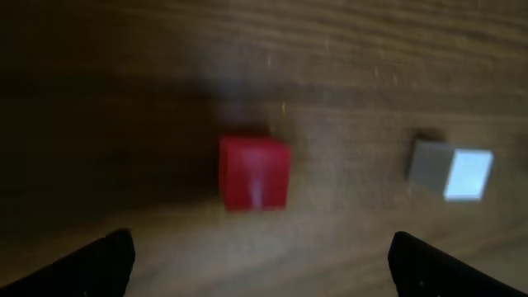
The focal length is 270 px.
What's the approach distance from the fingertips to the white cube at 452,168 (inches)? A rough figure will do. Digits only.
2
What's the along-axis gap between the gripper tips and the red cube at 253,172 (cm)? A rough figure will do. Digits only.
2
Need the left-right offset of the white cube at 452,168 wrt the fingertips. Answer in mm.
96 right
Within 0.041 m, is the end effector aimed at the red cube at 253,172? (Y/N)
Y
